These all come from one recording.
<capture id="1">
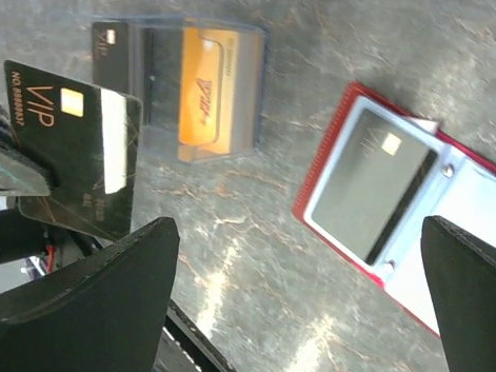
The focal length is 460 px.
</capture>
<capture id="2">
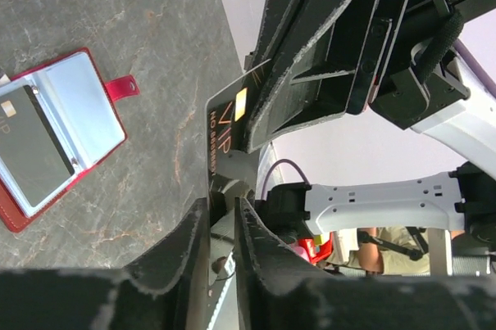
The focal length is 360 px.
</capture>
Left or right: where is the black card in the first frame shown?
Left
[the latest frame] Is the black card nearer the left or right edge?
Left
